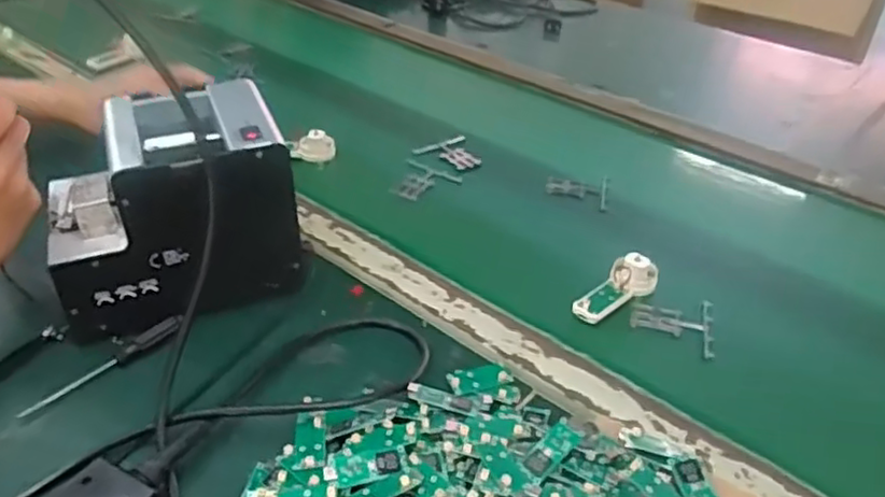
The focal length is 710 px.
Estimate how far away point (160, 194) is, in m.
0.498
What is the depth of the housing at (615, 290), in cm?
60.7
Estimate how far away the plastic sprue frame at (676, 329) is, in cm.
59.6
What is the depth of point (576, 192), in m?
0.762
